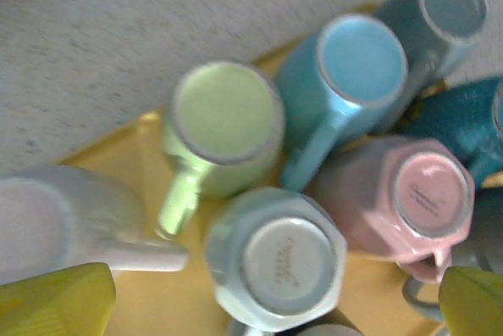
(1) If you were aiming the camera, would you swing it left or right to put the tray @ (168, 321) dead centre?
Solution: left
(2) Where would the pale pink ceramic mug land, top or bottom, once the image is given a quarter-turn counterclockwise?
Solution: top
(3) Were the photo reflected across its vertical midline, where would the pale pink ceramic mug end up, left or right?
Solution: left
